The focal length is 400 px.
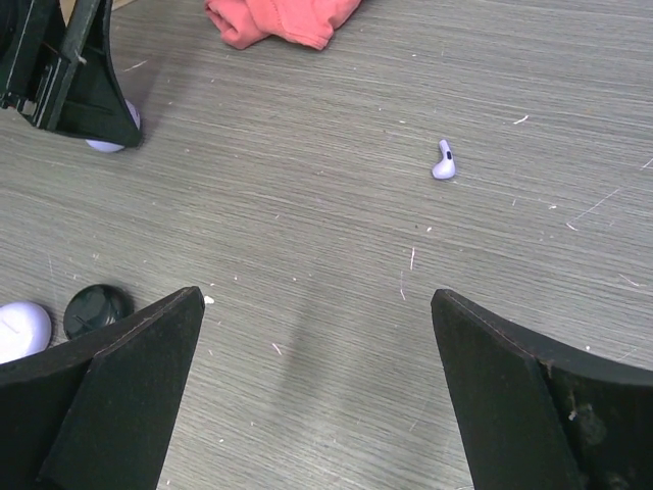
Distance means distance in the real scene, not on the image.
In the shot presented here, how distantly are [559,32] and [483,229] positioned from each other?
0.18 meters

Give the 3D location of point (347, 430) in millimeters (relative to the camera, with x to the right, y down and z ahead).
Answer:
(17, 116, 257)

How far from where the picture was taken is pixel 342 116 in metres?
0.32

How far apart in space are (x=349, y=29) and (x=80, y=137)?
236 mm

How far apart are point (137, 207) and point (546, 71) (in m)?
0.34

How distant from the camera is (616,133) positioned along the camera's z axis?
0.29 metres

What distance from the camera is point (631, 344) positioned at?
24.7 cm

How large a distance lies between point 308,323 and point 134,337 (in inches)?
7.45

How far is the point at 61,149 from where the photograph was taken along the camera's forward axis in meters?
0.36

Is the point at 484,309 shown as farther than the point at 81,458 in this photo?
Yes

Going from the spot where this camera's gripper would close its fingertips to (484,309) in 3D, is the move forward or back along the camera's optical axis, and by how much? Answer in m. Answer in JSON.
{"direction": "back", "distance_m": 0.031}

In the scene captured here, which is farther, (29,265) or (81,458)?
(29,265)

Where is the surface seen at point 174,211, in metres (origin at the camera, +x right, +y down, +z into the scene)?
(-0.117, -0.030, 0.322)

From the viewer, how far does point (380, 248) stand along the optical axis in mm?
288

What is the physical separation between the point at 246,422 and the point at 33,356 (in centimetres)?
20.6

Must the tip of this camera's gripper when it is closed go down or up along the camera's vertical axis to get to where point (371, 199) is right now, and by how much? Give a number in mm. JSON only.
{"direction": "up", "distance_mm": 55}

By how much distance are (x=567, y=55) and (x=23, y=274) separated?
47.0 cm

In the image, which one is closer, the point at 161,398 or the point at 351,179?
the point at 161,398

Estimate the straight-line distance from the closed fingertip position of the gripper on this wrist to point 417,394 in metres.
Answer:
0.15

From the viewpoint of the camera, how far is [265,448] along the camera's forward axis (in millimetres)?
262

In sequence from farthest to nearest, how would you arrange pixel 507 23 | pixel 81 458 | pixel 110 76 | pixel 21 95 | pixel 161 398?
pixel 507 23
pixel 110 76
pixel 21 95
pixel 161 398
pixel 81 458

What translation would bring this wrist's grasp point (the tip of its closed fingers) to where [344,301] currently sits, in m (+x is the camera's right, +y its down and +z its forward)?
(0.019, 0.019, 0.132)

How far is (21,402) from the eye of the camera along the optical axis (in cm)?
6.1

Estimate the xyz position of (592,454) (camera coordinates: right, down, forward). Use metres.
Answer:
(0.044, 0.033, 0.064)

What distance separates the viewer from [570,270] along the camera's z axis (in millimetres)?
265

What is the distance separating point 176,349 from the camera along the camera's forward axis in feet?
0.41

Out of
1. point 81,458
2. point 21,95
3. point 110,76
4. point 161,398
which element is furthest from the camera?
point 110,76
